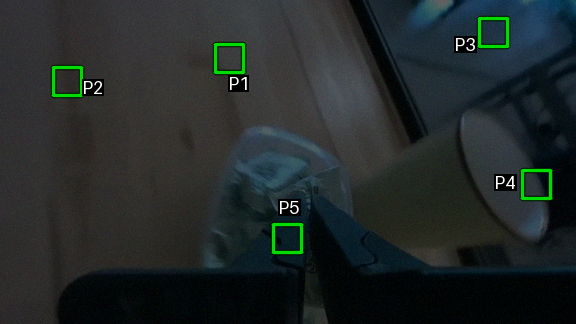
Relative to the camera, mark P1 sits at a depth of two hundred seventy-three millimetres.
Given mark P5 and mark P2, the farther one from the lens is mark P2.
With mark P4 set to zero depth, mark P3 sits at three thousand three hundred fifteen millimetres.
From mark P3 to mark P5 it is four thousand five hundred seventy-three millimetres.
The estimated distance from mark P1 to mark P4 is two hundred seventy-four millimetres.
